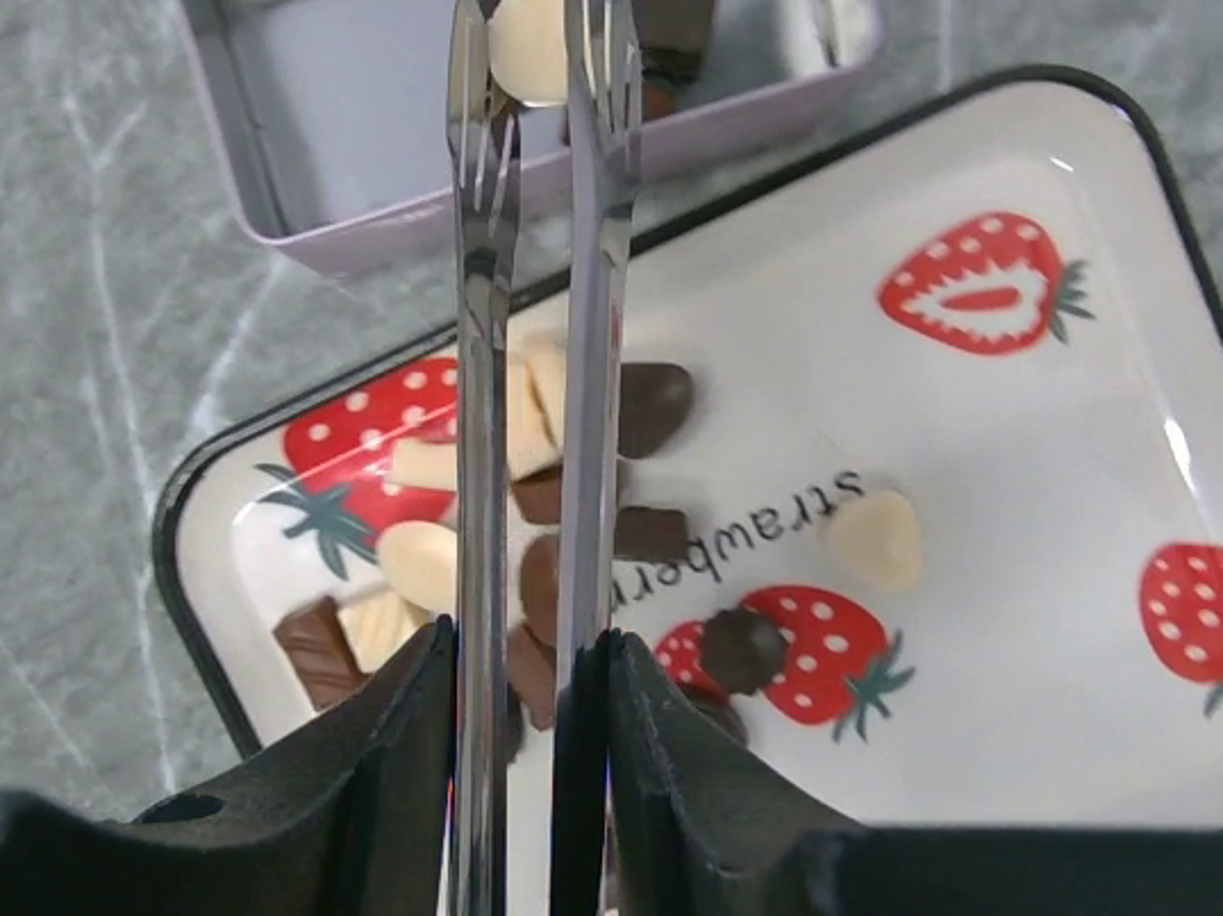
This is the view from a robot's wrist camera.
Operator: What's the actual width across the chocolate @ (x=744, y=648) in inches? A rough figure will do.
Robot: I'd estimate 1 inch.
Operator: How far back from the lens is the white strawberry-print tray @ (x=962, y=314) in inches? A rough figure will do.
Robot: Its depth is about 12 inches.
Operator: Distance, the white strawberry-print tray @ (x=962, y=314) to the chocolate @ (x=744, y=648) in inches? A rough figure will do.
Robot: That's roughly 5 inches.
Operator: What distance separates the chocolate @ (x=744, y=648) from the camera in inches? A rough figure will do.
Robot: Maybe 11 inches.
